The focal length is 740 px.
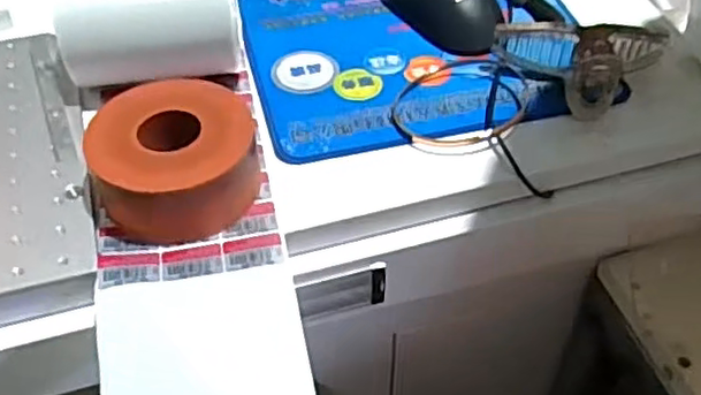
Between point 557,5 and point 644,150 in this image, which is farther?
point 557,5

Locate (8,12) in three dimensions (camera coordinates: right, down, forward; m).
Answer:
(-0.271, -0.146, 0.606)

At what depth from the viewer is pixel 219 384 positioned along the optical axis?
0.379m

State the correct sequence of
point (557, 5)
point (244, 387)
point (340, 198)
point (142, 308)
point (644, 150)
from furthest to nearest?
point (557, 5), point (644, 150), point (340, 198), point (142, 308), point (244, 387)

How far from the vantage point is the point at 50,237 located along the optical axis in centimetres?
45.0

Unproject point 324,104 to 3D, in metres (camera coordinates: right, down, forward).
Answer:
(-0.019, -0.066, 0.538)

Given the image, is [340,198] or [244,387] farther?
[340,198]

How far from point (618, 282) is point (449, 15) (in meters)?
0.245

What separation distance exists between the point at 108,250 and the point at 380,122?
0.657 ft

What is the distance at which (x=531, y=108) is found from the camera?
522mm

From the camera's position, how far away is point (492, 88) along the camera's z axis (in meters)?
0.538

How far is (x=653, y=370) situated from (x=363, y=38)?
1.095ft

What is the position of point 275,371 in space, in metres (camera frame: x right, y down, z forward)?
(-0.039, 0.091, 0.381)

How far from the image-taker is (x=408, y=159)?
0.497 metres

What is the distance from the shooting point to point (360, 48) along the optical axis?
0.581m

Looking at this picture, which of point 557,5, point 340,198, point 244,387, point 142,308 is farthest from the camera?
point 557,5

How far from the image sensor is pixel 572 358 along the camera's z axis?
26.82 inches

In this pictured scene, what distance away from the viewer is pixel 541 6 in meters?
0.601

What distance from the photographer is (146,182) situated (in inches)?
16.82

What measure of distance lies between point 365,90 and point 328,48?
0.183 feet

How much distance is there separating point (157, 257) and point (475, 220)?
0.677 ft

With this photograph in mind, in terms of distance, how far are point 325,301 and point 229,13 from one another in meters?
0.206

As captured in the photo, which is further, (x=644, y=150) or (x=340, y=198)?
(x=644, y=150)
